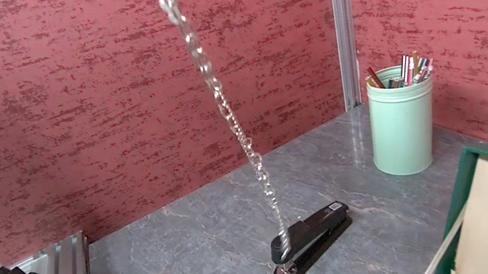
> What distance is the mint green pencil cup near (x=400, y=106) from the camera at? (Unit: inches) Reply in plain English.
The mint green pencil cup near (x=400, y=106) is at a depth of 21.2 in.
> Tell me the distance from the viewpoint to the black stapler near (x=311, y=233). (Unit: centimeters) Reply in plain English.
The camera sees the black stapler near (x=311, y=233) at a depth of 47.0 cm.
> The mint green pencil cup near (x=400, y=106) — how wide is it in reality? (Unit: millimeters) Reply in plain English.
In reality, the mint green pencil cup near (x=400, y=106) is 99 mm wide.
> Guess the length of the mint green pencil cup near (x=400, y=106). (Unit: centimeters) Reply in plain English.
End to end, the mint green pencil cup near (x=400, y=106) spans about 15.2 cm.
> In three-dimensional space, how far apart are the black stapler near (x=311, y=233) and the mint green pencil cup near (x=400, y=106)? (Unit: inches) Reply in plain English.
In the real scene, the black stapler near (x=311, y=233) and the mint green pencil cup near (x=400, y=106) are separated by 9.6 in, point to point.
